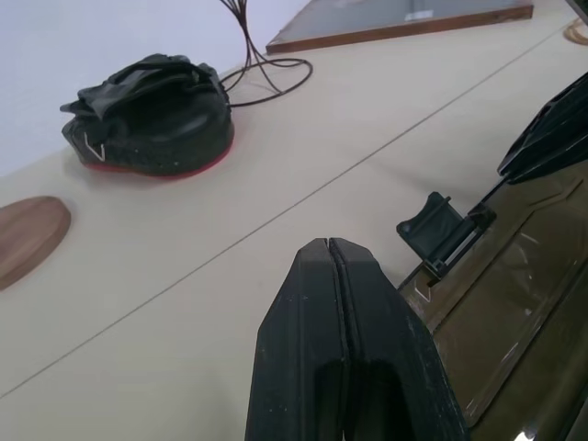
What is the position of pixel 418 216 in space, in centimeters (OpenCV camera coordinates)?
(6.2, -0.3, 17.8)

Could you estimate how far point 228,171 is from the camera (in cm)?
36.8

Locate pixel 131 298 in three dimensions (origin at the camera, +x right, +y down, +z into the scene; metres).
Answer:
(-0.115, 0.054, 0.257)

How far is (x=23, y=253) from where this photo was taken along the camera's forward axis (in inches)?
12.60

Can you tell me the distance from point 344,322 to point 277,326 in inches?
0.51

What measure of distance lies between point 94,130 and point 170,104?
3.16 inches

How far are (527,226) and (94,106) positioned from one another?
38.1 centimetres

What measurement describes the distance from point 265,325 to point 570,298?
0.589 ft

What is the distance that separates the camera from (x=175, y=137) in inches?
13.61

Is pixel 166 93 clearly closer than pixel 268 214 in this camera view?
No

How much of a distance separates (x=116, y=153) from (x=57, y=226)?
90 millimetres

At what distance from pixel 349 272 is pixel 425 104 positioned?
1.154 ft

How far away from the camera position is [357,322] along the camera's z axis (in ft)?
0.205

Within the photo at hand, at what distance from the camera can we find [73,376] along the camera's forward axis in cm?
21.7

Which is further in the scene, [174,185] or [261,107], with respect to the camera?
[261,107]

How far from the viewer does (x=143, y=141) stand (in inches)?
13.57

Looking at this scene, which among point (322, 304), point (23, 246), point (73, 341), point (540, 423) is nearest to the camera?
point (322, 304)

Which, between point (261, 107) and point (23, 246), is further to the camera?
point (261, 107)

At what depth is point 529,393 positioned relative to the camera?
6.00 inches

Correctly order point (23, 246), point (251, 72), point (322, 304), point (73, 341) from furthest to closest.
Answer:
point (251, 72), point (23, 246), point (73, 341), point (322, 304)

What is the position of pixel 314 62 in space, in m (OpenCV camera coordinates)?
(0.034, -0.250, 0.561)

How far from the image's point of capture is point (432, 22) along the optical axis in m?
0.528

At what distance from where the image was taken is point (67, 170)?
468 mm
